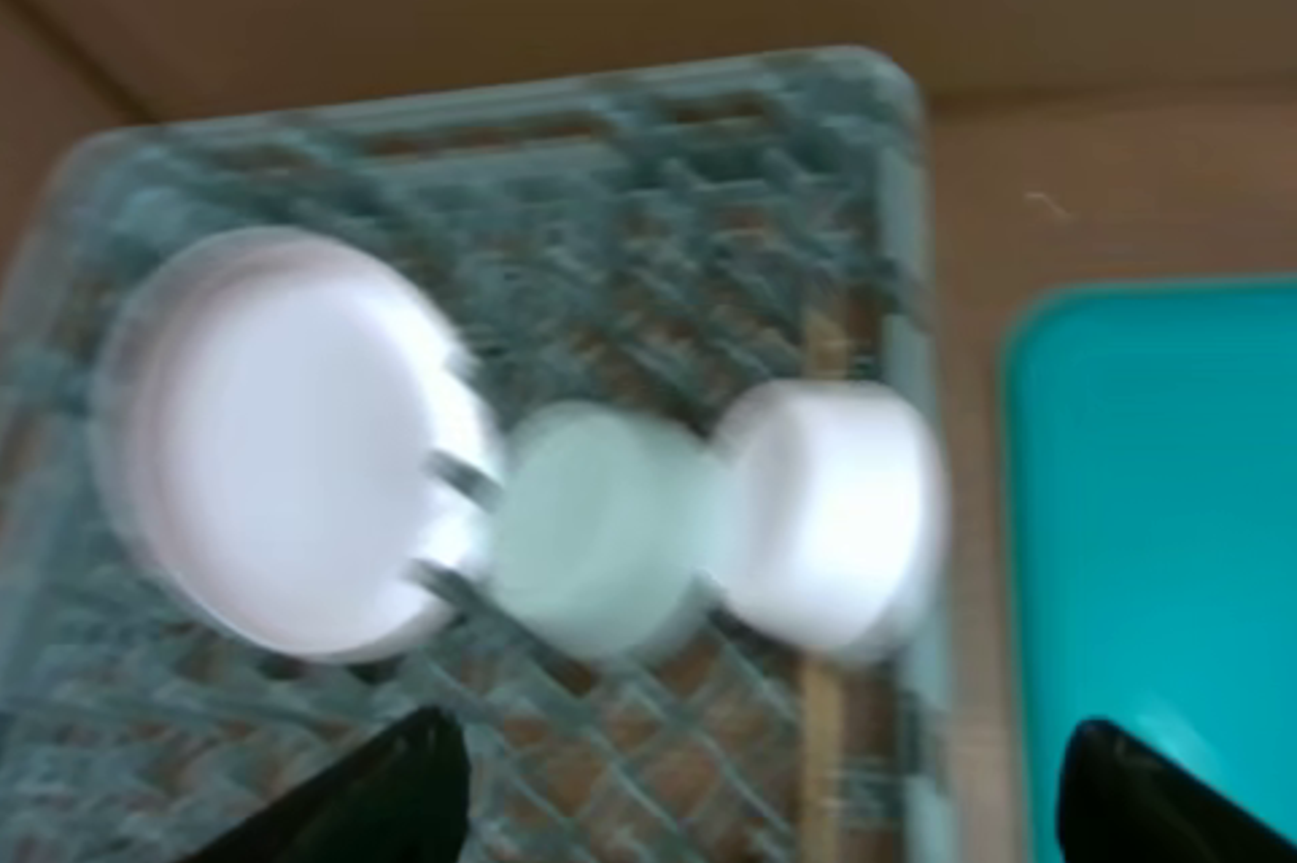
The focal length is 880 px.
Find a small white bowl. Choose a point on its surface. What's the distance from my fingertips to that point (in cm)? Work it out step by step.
Where the fingertips would meet: pixel (757, 751), depth ~ 9.5 cm
Small white bowl: pixel (281, 395), depth ~ 38.7 cm
Forward = object depth - fingertip depth = 38.7 - 9.5 = 29.2 cm
Right of the fingertips ~ -21.4 cm
Down from the fingertips ~ -5.4 cm
Total distance = sqrt(forward**2 + right**2 + down**2) = sqrt(29.2**2 + (-21.4)**2 + (-5.4)**2) = 36.6 cm
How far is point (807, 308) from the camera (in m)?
0.494
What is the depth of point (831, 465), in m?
0.333
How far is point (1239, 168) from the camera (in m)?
0.507
